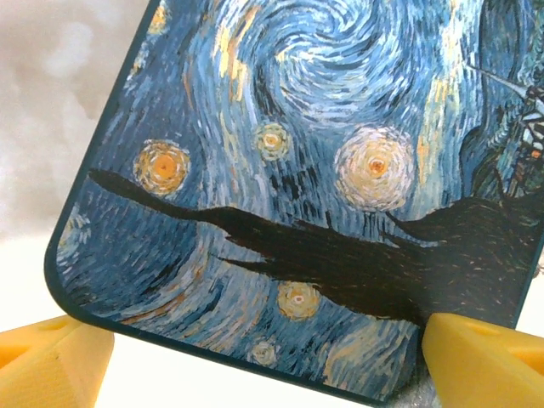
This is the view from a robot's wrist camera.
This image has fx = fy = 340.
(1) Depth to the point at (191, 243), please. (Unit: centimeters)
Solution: 8.1 cm, roughly.
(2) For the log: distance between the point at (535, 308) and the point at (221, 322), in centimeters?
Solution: About 20.0 cm.
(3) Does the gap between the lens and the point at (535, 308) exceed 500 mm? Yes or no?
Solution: No.
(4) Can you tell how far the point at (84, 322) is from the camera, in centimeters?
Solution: Depth: 7.9 cm.
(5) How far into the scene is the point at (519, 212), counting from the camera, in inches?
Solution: Around 3.7 in.
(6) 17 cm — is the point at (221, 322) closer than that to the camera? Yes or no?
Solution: Yes.
